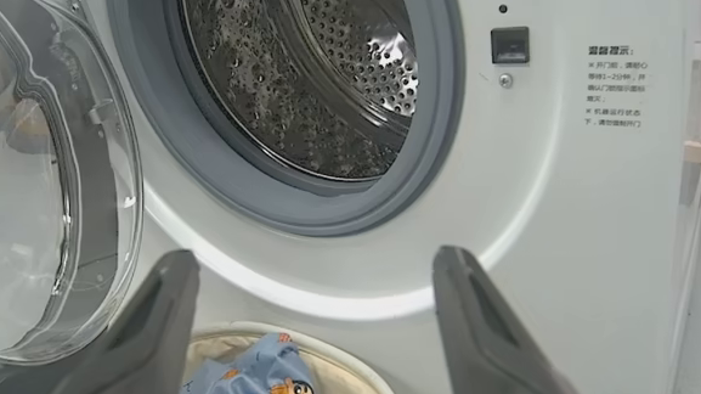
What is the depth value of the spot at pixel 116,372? Roughly 7.8 cm from the viewpoint.
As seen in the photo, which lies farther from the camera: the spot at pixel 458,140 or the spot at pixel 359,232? That's the spot at pixel 359,232.
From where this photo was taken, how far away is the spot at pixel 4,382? It's 36.7 cm away.
